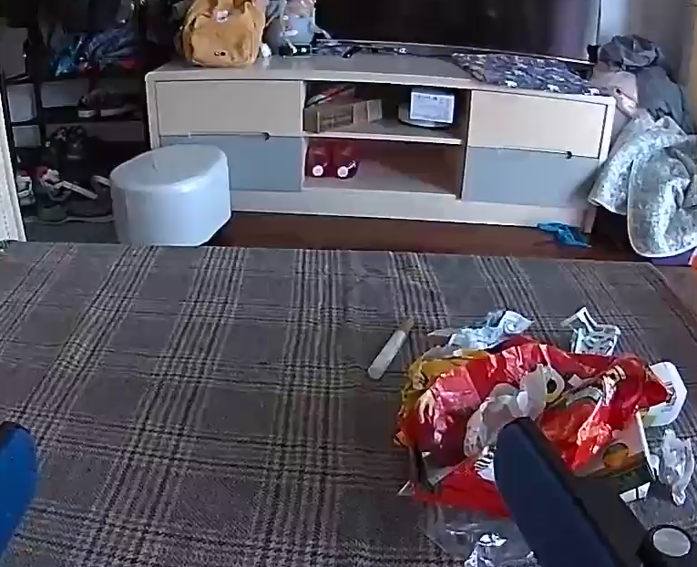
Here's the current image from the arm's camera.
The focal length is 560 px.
At what distance from the camera does the spot at (576,383) appear? Reply in plain English.
The depth is 41.4 cm.
How far off is the spot at (655,542) from whoever took this picture? Reply in plain English.
Roughly 6.9 cm from the viewpoint.
So how far away from us is the spot at (114,128) in this picture? Reply in plain English.
It's 192.9 cm away.
Estimate how far from the lens the spot at (405,230) is. Reply in plain English.
Approximately 173.7 cm.
In terms of distance to the camera, which is greater: the spot at (293,149) or the spot at (696,501)? Reply in plain English.
I'd go with the spot at (293,149).
Determine the distance from the spot at (514,413) to the spot at (293,149). Reply in plain English.
I'd say 143.1 cm.
